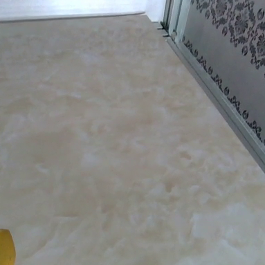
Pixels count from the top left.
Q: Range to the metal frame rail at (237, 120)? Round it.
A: The metal frame rail at (237, 120) sits about 0.42 m away.
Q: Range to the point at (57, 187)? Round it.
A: The point at (57, 187) sits about 0.28 m away.
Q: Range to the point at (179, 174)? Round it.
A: The point at (179, 174) sits about 0.30 m away.
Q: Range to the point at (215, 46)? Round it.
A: The point at (215, 46) sits about 0.48 m away.
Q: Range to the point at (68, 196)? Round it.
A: The point at (68, 196) sits about 0.27 m away.
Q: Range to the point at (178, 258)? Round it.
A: The point at (178, 258) sits about 0.24 m away.
